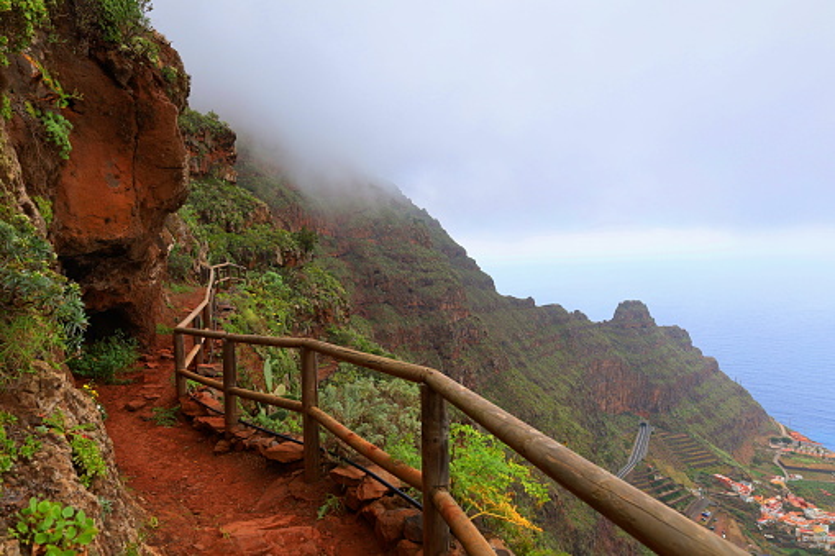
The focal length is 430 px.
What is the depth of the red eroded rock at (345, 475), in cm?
377.7
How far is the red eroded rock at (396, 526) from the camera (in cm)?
311.3
